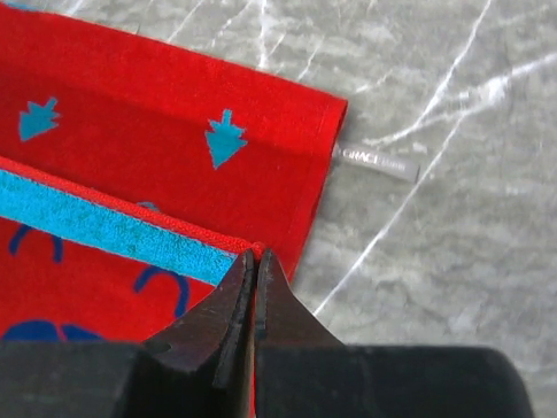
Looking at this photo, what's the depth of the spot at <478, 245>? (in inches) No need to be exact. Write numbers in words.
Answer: ten inches
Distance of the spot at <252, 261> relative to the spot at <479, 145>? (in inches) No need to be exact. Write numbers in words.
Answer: eight inches
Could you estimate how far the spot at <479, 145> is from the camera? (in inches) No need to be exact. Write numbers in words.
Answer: eleven inches
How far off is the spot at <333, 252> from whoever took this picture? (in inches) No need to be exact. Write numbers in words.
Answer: eleven inches
